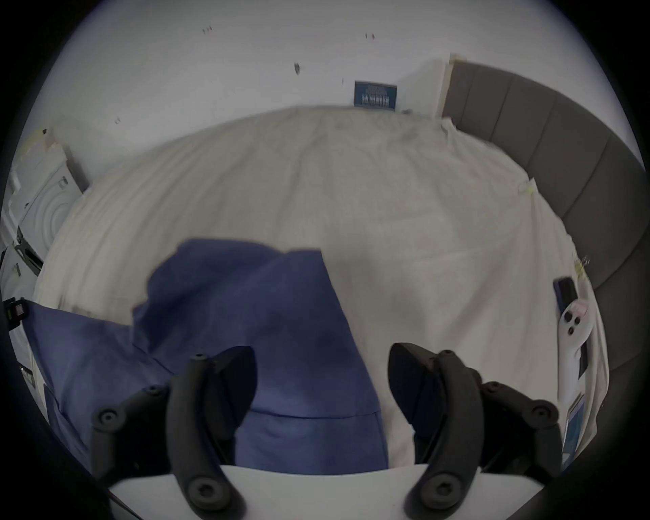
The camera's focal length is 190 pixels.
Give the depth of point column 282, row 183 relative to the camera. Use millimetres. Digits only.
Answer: 257
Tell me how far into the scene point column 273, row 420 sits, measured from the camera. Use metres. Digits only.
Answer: 0.112
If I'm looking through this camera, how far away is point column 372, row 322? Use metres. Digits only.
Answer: 0.151
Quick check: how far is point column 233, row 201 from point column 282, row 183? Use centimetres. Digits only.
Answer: 7.4
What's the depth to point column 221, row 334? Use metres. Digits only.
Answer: 0.153
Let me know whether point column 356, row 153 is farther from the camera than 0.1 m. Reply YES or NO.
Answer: YES
